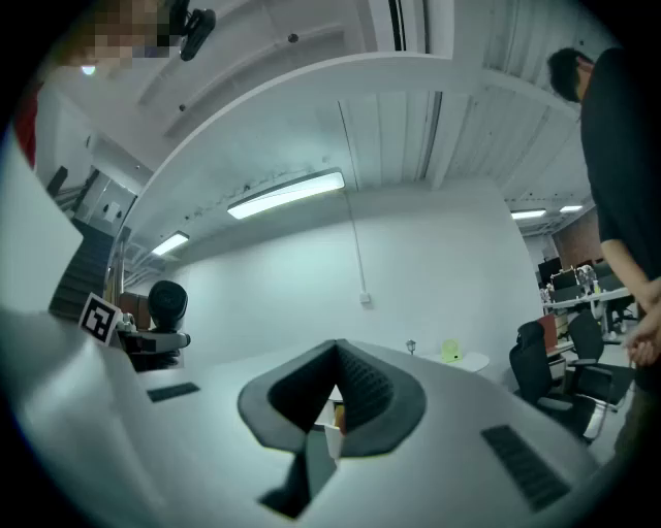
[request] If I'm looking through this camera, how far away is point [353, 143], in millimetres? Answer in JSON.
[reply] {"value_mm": 1266}
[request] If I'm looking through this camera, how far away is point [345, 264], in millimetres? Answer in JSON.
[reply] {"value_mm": 1600}
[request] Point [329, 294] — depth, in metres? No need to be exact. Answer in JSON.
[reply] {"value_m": 1.54}
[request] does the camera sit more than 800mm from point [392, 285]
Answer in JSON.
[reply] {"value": true}
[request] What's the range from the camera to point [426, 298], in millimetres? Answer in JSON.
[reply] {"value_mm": 1293}
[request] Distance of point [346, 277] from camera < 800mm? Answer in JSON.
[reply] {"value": false}
